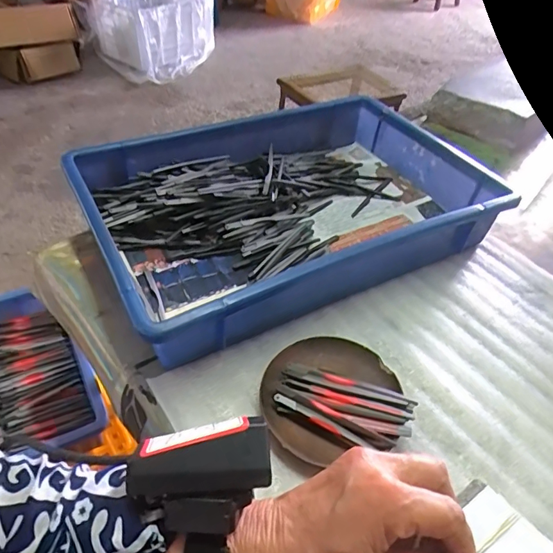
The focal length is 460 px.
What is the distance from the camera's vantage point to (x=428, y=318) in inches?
17.98

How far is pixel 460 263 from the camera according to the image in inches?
20.54

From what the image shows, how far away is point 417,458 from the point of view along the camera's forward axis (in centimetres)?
25.3

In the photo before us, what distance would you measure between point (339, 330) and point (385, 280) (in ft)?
0.296

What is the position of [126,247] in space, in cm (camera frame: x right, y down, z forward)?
(-16.4, -3.2, 49.8)

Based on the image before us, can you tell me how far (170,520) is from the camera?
0.714 feet

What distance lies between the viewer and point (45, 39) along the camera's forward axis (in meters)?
1.938

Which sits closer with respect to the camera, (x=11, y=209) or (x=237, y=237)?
(x=237, y=237)

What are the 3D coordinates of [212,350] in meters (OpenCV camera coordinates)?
(-0.057, 0.066, 0.407)

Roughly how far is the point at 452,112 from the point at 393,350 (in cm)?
50.7

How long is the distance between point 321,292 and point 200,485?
24.8cm

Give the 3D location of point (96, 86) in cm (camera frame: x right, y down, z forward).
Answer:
(-74.1, -78.3, 188.0)

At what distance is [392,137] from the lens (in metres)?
0.631

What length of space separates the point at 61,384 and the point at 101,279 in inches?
10.77

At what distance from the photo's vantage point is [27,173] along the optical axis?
1499 mm

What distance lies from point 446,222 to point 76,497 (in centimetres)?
39.1

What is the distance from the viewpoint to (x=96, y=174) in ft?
1.748

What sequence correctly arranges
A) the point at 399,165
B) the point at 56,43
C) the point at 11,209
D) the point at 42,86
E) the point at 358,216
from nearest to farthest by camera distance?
the point at 358,216 < the point at 399,165 < the point at 11,209 < the point at 42,86 < the point at 56,43

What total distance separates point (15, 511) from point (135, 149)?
0.400 meters

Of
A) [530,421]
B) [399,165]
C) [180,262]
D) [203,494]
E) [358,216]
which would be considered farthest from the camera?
[399,165]

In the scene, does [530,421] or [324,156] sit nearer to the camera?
[530,421]

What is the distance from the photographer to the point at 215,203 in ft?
1.685

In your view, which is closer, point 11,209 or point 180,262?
point 180,262
